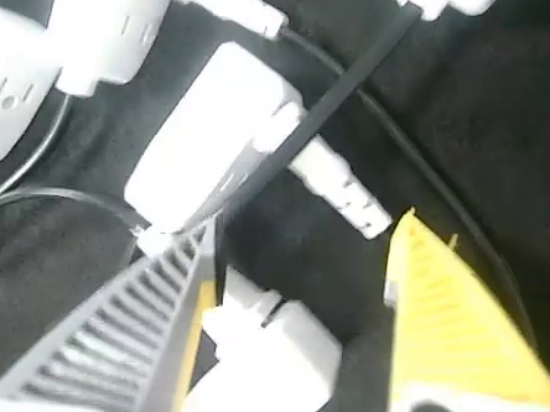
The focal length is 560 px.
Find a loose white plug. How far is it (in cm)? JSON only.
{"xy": [263, 351], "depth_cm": 13.9}
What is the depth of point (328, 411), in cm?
15.1
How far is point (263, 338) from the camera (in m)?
0.14
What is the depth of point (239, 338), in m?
0.14
